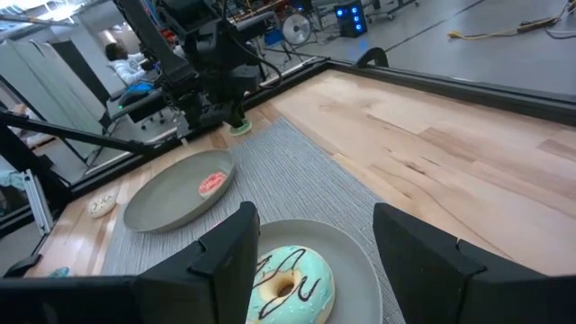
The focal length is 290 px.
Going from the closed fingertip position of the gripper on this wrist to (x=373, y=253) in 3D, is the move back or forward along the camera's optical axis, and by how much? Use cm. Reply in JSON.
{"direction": "forward", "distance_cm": 15.8}

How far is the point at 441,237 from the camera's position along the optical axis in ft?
0.25

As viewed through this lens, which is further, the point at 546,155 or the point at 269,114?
the point at 269,114

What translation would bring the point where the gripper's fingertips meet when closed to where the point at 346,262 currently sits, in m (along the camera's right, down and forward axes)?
(0.043, 0.072, 0.159)

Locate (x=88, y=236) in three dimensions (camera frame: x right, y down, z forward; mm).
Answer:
(-349, 126, 503)

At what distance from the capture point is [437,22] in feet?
11.28

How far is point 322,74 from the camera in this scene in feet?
2.46

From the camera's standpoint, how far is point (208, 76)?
1.740 feet

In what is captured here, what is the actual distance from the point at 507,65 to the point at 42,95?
16.200ft

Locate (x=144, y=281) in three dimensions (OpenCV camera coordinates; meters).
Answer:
(-0.018, 0.015, 0.037)

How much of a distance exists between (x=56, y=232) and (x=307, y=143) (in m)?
0.52

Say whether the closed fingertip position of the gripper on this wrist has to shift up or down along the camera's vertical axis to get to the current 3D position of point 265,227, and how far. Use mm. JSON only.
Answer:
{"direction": "down", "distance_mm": 51}

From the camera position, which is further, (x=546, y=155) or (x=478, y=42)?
(x=478, y=42)

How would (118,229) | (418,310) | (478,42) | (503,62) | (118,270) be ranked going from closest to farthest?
(418,310) < (118,270) < (118,229) < (503,62) < (478,42)

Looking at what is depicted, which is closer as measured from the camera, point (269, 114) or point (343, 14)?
point (269, 114)

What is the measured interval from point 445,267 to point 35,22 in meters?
5.58

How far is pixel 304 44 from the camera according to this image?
15.448ft

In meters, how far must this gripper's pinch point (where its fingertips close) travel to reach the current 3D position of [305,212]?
0.24

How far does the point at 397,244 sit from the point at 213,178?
38.9 cm

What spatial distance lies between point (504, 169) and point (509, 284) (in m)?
0.30

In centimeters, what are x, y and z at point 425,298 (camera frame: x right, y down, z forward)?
(3.5, 3.4, 7.3)

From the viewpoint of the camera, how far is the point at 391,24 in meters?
4.04

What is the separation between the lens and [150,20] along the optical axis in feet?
1.99

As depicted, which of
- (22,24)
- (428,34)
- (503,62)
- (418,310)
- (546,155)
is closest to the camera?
(418,310)

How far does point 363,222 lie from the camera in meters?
0.30

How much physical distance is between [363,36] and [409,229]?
453.2 cm

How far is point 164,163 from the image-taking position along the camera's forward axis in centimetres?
65.5
